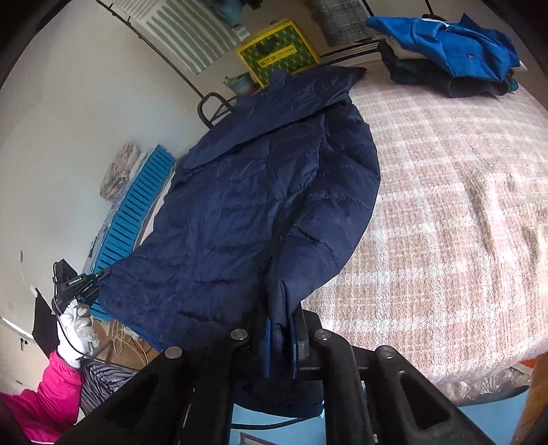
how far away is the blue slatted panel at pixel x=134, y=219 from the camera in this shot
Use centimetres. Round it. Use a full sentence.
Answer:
The range from the camera to the blue slatted panel at pixel x=134, y=219 is 165 cm.
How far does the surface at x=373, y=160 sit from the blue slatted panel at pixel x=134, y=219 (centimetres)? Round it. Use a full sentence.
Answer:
Between the blue slatted panel at pixel x=134, y=219 and the surface at x=373, y=160, the distance is 204 cm.
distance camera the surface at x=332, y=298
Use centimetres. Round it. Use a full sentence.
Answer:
The distance from the camera to the surface at x=332, y=298 is 18 cm.
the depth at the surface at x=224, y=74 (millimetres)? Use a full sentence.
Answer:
The depth of the surface at x=224, y=74 is 1205 mm.
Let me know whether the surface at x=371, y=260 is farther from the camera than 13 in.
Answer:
nope
